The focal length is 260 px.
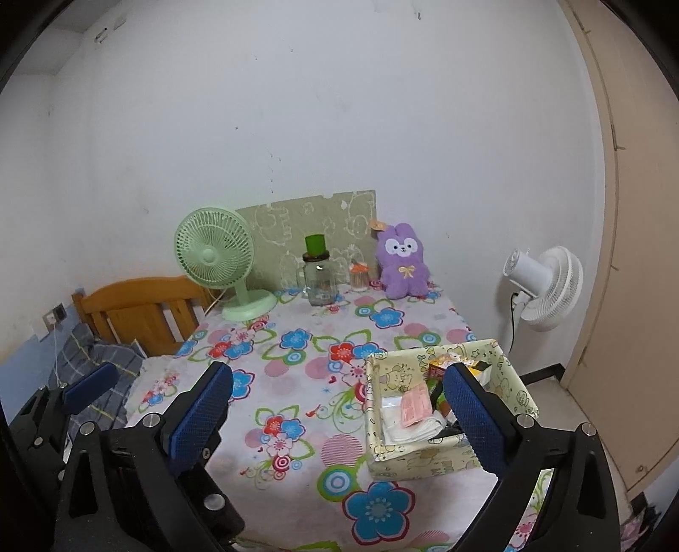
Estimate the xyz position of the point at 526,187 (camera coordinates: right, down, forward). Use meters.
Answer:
(0.657, -0.360, 0.685)

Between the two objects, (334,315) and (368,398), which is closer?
(368,398)

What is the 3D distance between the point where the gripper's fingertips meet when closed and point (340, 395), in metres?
0.32

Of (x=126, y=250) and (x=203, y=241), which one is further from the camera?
(x=126, y=250)

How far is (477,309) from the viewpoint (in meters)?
0.88

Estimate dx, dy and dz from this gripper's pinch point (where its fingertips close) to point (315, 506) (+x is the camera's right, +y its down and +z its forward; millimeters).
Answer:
(-29, 227, 110)

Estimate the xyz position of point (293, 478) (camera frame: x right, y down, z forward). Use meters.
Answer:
(-0.059, 0.248, 0.279)

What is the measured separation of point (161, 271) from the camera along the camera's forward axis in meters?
0.83

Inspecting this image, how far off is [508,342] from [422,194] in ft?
1.97

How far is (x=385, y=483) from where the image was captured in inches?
10.26

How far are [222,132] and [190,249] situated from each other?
0.39m

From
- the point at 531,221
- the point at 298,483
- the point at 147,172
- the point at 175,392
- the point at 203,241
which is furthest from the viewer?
the point at 531,221

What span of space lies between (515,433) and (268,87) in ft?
2.87

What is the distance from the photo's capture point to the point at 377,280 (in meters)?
0.83

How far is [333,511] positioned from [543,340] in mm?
1242

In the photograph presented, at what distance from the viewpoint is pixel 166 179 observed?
2.267 ft

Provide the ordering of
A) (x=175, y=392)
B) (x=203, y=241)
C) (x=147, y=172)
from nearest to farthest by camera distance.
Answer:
(x=175, y=392) → (x=203, y=241) → (x=147, y=172)

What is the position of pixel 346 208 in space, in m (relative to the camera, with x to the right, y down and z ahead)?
(0.025, -0.245, 0.752)

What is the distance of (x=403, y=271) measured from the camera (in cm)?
68.1

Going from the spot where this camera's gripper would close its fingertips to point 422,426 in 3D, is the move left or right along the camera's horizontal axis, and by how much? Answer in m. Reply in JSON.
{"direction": "right", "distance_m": 0.099}

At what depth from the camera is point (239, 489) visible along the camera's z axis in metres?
0.26

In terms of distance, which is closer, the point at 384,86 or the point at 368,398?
the point at 368,398

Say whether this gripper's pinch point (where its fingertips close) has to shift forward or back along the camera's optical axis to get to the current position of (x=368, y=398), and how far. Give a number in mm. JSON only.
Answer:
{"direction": "forward", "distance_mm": 152}

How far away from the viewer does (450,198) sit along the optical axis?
28.54 inches

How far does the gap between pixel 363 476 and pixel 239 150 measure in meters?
0.84

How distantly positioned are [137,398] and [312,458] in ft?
1.88

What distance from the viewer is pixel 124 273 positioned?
82.6cm
